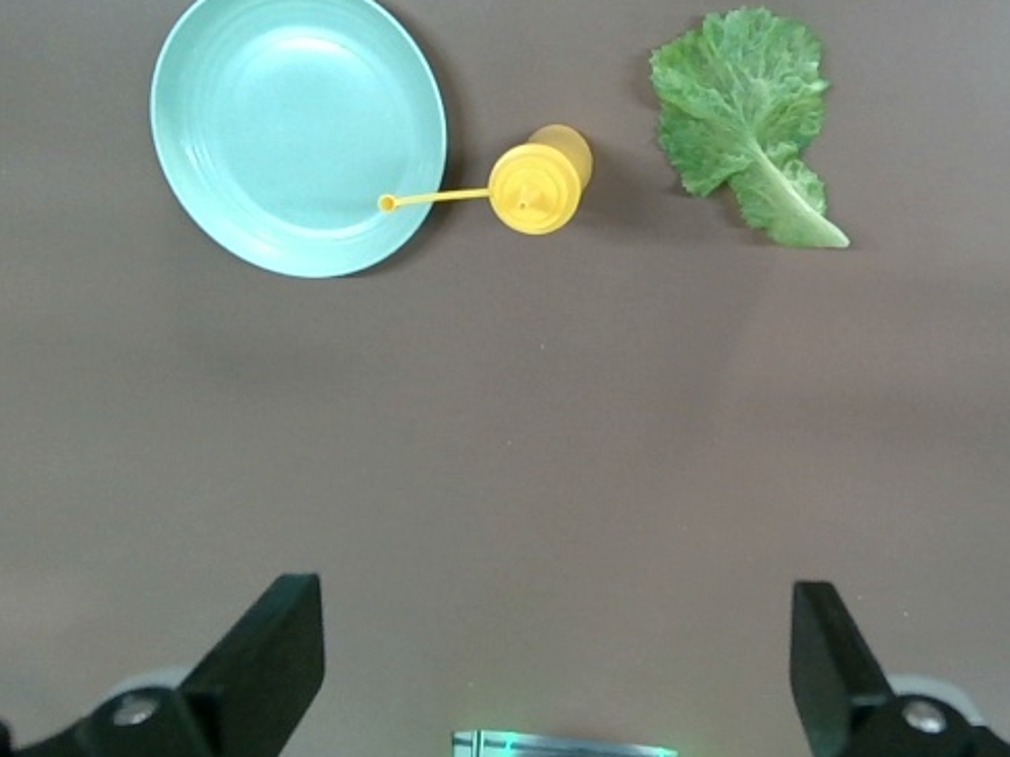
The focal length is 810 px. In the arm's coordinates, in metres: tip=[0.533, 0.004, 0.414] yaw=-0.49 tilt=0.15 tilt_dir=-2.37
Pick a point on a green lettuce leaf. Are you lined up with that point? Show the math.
Green lettuce leaf: pixel (739, 83)
Going straight down, the gripper lands at: (622, 240)
Error right in the picture ≈ 0.076 m
Error up in the picture ≈ 0.106 m
Picture right, in the arm's axes = (cos(yaw), sin(yaw)) = (cos(-0.49), sin(-0.49)) = (0.882, -0.471)
Picture up, in the arm's axes = (-sin(yaw), cos(yaw)) = (0.471, 0.882)
Move = error right * picture right + error up * picture up = 0.076 * (0.882, -0.471) + 0.106 * (0.471, 0.882) = (0.117, 0.058) m
Goal = tip + move = (0.533, 0.004) + (0.117, 0.058) = (0.650, 0.062) m
Length of the move = sqrt(0.117^2 + 0.058^2) = 0.131 m
Lined up (within 0.02 m)? 0.131 >= 0.02, so no
